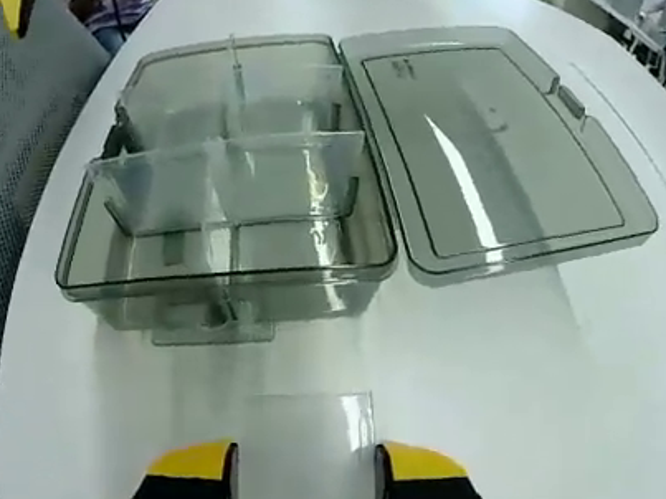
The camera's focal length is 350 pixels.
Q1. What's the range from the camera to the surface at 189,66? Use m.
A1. The depth is 0.183 meters.

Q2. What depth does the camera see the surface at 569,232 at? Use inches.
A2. The surface at 569,232 sits about 4.6 inches away.

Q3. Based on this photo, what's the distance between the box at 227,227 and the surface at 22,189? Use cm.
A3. Roughly 17.5 centimeters in a straight line.

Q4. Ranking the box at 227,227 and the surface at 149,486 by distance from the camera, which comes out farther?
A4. The box at 227,227.

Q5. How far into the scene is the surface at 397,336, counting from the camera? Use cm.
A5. I'd say 14.3 centimeters.

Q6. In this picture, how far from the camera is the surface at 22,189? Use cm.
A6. Depth: 17.5 centimeters.

